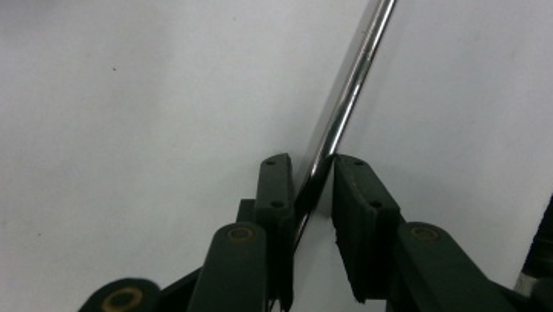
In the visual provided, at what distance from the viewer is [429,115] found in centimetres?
10.8

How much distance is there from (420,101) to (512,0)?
0.140 ft

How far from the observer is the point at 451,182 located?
112 millimetres

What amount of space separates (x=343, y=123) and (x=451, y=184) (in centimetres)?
4.4

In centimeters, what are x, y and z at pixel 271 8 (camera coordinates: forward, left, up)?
(10.1, 0.1, 4.5)

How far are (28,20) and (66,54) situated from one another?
1.4 centimetres

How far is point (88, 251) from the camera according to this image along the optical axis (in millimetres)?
110

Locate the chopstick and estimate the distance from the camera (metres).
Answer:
[346, 91], 0.106 metres

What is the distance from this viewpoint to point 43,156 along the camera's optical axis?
10.5 centimetres

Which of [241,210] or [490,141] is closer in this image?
[241,210]

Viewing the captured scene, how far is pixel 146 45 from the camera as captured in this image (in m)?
0.101

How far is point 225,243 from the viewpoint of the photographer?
6.4 cm

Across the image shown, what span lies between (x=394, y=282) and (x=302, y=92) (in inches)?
2.42

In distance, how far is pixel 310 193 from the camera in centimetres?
9.6

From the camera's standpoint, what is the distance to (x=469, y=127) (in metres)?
0.110

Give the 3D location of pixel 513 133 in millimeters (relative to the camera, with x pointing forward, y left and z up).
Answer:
(111, -81, 8)
